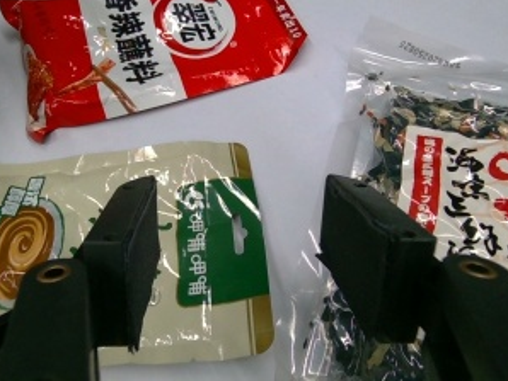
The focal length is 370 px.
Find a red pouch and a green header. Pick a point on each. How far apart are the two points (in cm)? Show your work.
Red pouch: at (147, 31), depth: about 29.3 cm
Green header: at (208, 261), depth: about 20.2 cm
Difference across the image: about 16.9 cm
Depth difference = 29.3 - 20.2 = 9.1 cm
Distance = sqrt(difference across the image^2 + depth difference^2) = sqrt(16.9^2 + 9.1^2) = 19.2 cm
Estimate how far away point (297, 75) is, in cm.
26.4
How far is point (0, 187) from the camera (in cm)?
23.4
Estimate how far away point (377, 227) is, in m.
0.075
